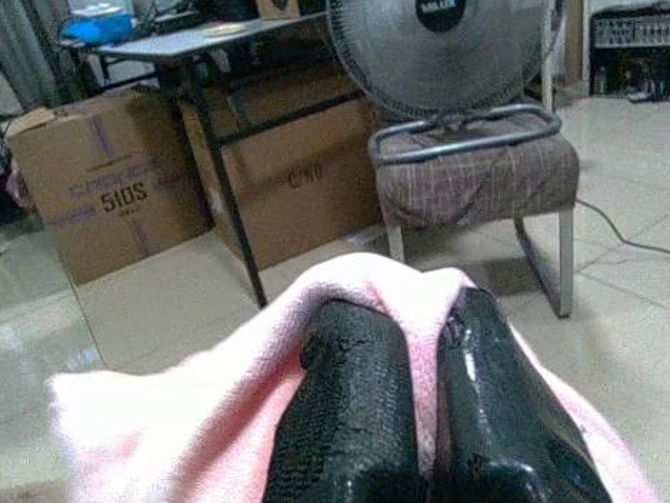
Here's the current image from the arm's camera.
Operator: Which object, the surface at (330, 273) or the fan at (446, 7), has more distance to the camera?
Robot: fan at (446, 7)
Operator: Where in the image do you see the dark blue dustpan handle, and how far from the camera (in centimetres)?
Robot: not in this picture
Operator: What distance separates the surface at (447, 323) from the camera in centimetres?
Robot: 7.8
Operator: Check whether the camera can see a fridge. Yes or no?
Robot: no
Operator: How far is the surface at (226, 437) from where the picture was taken in centimetres?
Robot: 9.5
